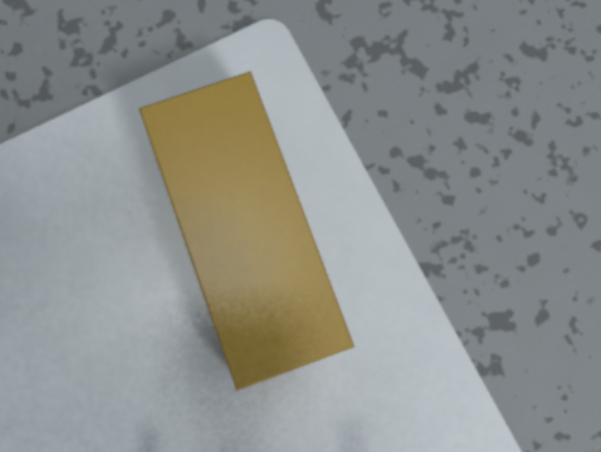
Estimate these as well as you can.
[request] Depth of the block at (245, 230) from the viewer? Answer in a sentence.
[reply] Its depth is about 22.3 cm.
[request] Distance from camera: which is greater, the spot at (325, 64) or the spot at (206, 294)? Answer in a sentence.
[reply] The spot at (325, 64) is the more distant one.
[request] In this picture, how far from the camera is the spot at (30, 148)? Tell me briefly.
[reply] 25.4 cm.
